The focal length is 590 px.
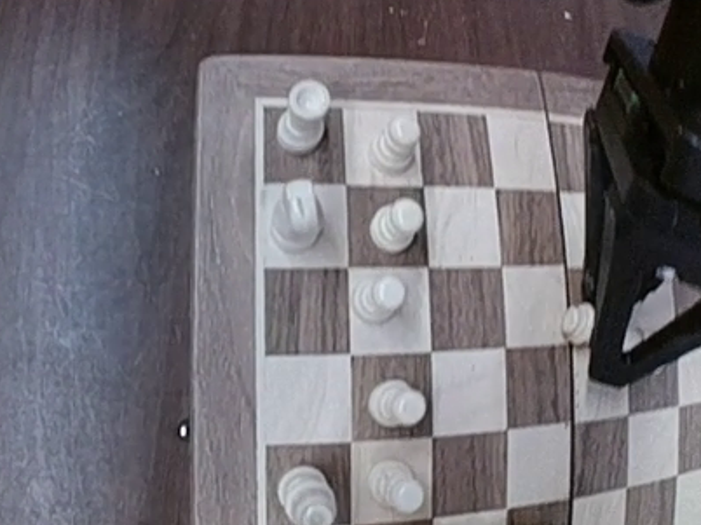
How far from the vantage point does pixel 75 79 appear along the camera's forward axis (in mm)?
226

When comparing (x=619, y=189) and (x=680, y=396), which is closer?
(x=619, y=189)

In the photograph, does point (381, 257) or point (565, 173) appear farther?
point (565, 173)

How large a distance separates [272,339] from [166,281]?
52 mm

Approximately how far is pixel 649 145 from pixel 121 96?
0.655 feet

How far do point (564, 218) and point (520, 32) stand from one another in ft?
0.345

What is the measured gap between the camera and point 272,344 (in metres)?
0.200

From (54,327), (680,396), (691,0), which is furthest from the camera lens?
(680,396)

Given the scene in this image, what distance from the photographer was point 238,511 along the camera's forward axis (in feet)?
0.618

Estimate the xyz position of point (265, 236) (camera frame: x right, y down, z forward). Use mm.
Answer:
(-30, -9, 206)

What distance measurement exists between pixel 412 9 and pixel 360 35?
0.104 ft

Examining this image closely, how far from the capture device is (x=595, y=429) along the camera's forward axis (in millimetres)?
218

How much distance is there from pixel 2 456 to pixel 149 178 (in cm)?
12.8

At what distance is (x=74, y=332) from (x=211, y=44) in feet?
0.443

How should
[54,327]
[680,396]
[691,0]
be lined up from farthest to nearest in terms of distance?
[680,396]
[54,327]
[691,0]

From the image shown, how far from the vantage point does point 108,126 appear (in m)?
0.226

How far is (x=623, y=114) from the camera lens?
0.501ft

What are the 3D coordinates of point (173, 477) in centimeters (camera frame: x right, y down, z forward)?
(-6.6, 8.2, 20.9)

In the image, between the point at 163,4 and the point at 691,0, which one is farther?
the point at 163,4

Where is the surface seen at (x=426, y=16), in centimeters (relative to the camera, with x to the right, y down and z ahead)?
(3.8, -11.6, 26.3)

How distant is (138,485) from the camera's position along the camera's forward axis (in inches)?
8.08

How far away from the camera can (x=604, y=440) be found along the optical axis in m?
0.218

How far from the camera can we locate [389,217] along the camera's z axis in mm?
198
